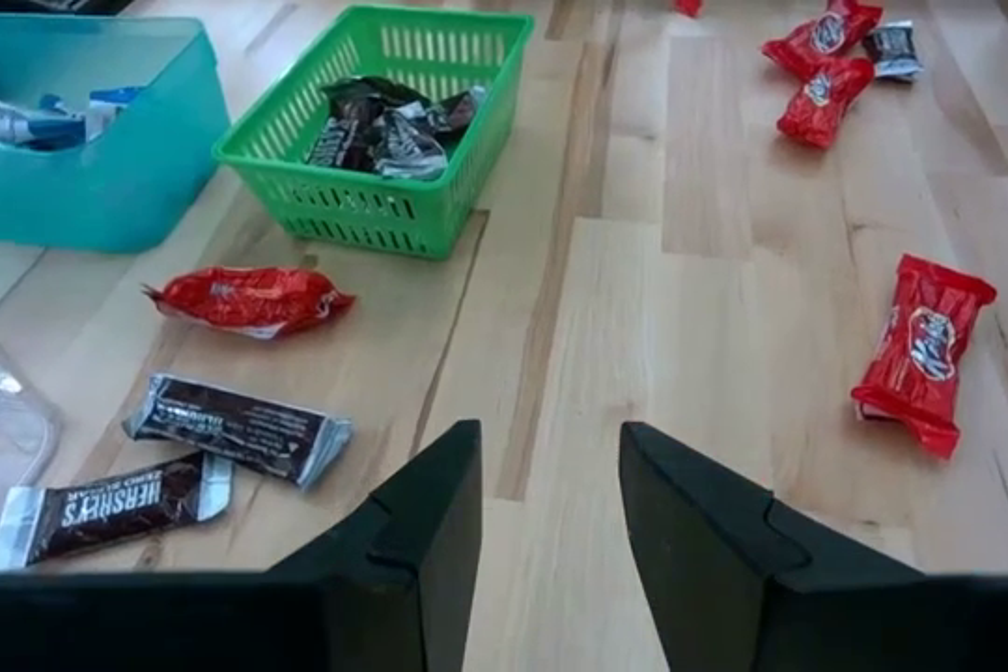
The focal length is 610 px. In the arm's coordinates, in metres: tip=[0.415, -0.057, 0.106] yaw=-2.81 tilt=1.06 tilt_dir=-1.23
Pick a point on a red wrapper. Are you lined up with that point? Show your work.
Red wrapper: pixel (906, 391)
Spot straight below the gripper: (540, 624)
Error right in the image ≈ 0.139 m
Error up in the image ≈ 0.074 m
Image right, in the arm's axes = (cos(yaw), sin(yaw)) = (cos(-2.81), sin(-2.81)) = (-0.946, -0.326)
Image up, in the arm's axes = (-sin(yaw), cos(yaw)) = (0.326, -0.946)
Move = error right × image right + error up × image up = 0.139 × (-0.946, -0.326) + 0.074 × (0.326, -0.946) = (-0.107, -0.115) m
New position = tip + move = (0.415, -0.057) + (-0.107, -0.115) = (0.308, -0.172) m
Length of the move = √((-0.107)² + (-0.115)²) = 0.157 m
Lined up (within 0.02 m)? 0.157 ≥ 0.02, so no
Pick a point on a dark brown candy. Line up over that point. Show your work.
Dark brown candy: pixel (58, 521)
Spot straight below the gripper: (540, 624)
Error right in the image ≈ -0.171 m
Error up in the image ≈ 0.035 m
Image right, in the arm's axes = (cos(yaw), sin(yaw)) = (cos(-2.81), sin(-2.81)) = (-0.946, -0.326)
Image up, in the arm's axes = (-sin(yaw), cos(yaw)) = (0.326, -0.946)
Move = error right × image right + error up × image up = -0.171 × (-0.946, -0.326) + 0.035 × (0.326, -0.946) = (0.173, 0.023) m
New position = tip + move = (0.415, -0.057) + (0.173, 0.023) = (0.588, -0.034) m
Length of the move = √(0.173² + 0.023²) = 0.175 m
Already lined up (within 0.02 m)? 0.175 ≥ 0.02, so no
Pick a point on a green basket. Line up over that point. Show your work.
Green basket: pixel (445, 53)
Spot straight below the gripper: (540, 624)
Error right in the image ≈ -0.042 m
Error up in the image ≈ 0.297 m
Image right, in the arm's axes = (cos(yaw), sin(yaw)) = (cos(-2.81), sin(-2.81)) = (-0.946, -0.326)
Image up, in the arm's axes = (-sin(yaw), cos(yaw)) = (0.326, -0.946)
Move = error right × image right + error up × image up = -0.042 × (-0.946, -0.326) + 0.297 × (0.326, -0.946) = (0.137, -0.267) m
New position = tip + move = (0.415, -0.057) + (0.137, -0.267) = (0.552, -0.324) m
Length of the move = √(0.137² + (-0.267)²) = 0.300 m
Already lined up (within 0.02 m)? 0.300 ≥ 0.02, so no
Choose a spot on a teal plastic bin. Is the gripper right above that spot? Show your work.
Teal plastic bin: pixel (96, 196)
Spot straight below the gripper: (540, 624)
Error right in the image ≈ -0.199 m
Error up in the image ≈ 0.177 m
Image right, in the arm's axes = (cos(yaw), sin(yaw)) = (cos(-2.81), sin(-2.81)) = (-0.946, -0.326)
Image up, in the arm's axes = (-sin(yaw), cos(yaw)) = (0.326, -0.946)
Move = error right × image right + error up × image up = -0.199 × (-0.946, -0.326) + 0.177 × (0.326, -0.946) = (0.246, -0.103) m
New position = tip + move = (0.415, -0.057) + (0.246, -0.103) = (0.661, -0.160) m
Length of the move = √(0.246² + (-0.103)²) = 0.267 m
Lined up (within 0.02 m)? 0.267 ≥ 0.02, so no
